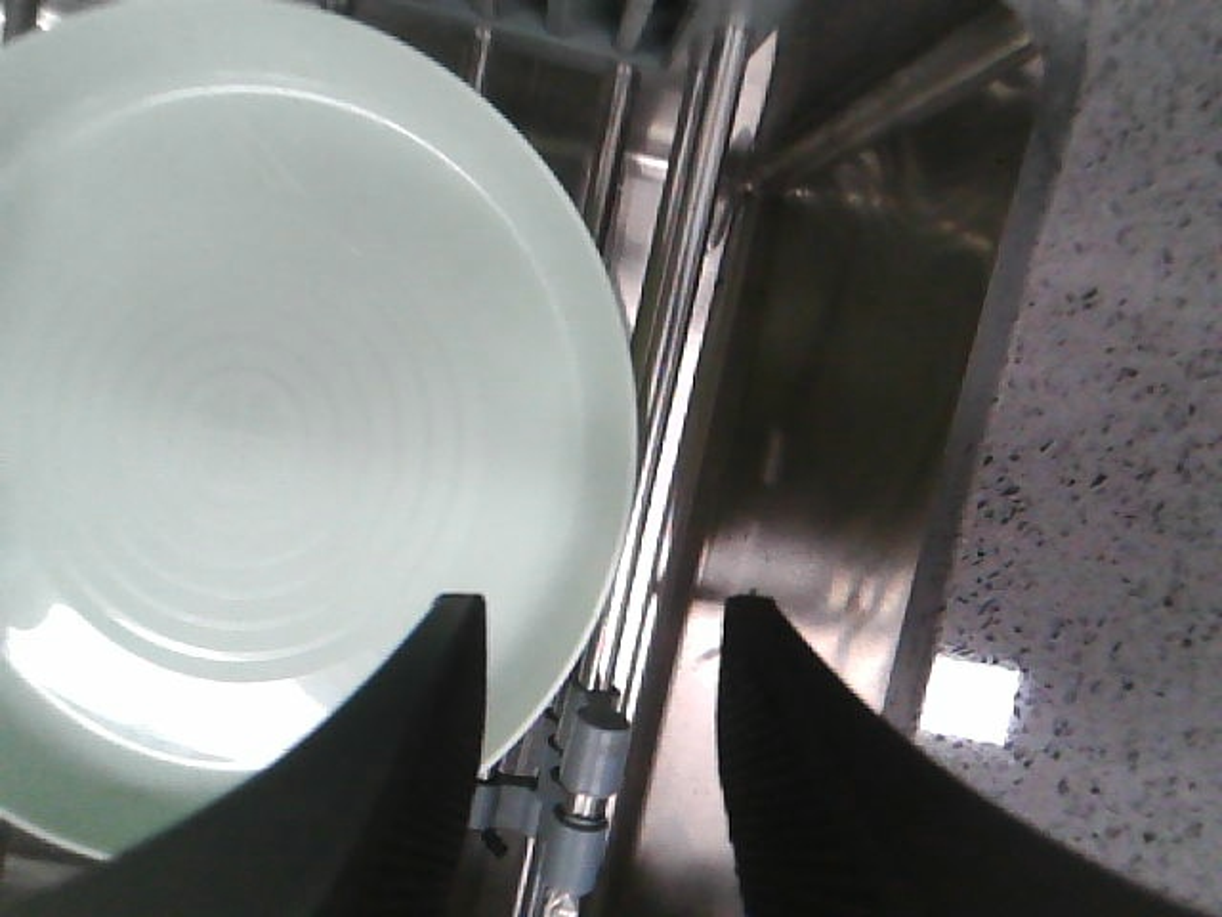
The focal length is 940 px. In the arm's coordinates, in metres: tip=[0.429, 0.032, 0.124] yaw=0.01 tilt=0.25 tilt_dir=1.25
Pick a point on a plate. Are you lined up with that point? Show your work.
Plate: at (316, 377)
Where the gripper would land: (570, 515)
Error right in the image ≈ -0.057 m
Error up in the image ≈ 0.028 m
Image right, in the arm's axes = (cos(yaw), sin(yaw)) = (cos(0.01), sin(0.01)) = (1.000, 0.010)
Image up, in the arm's axes = (-sin(yaw), cos(yaw)) = (-0.010, 1.000)
Move = error right × image right + error up × image up = -0.057 × (1.000, 0.010) + 0.028 × (-0.010, 1.000) = (-0.057, 0.027) m
Goal = tip + move = (0.429, 0.032) + (-0.057, 0.027) = (0.372, 0.059) m
Distance to move = √((-0.057)² + 0.027²) = 0.063 m
Lined up (within 0.02 m)? 0.063 ≥ 0.02, so no
